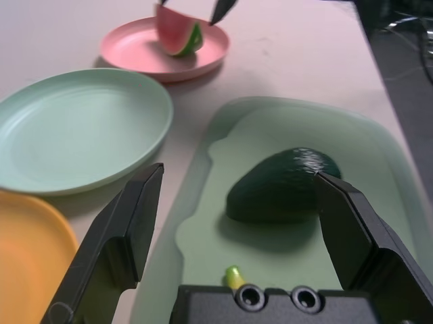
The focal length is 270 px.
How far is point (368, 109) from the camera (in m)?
0.347
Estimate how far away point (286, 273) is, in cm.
20.5
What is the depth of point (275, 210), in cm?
20.3
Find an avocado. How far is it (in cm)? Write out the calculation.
Position in the image: (284, 186)
Edges: (283, 150), (283, 223)
Size in pixels = 223 - 150 = 73 px
Physical size ≈ 5.7 cm
Depth = focal length × physical size / size in pixels = 270 × 5.7 / 73 = 21.1 cm
